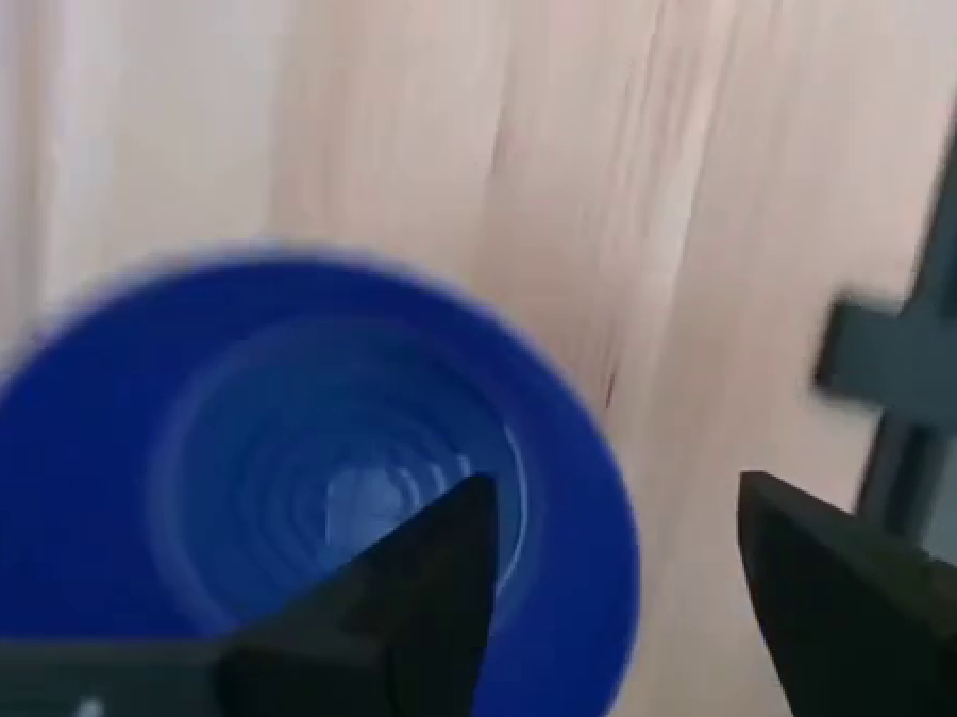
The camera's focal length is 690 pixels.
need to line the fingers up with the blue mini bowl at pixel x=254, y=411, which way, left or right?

left

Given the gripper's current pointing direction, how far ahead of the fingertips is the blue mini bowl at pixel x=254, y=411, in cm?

around 5.3 cm

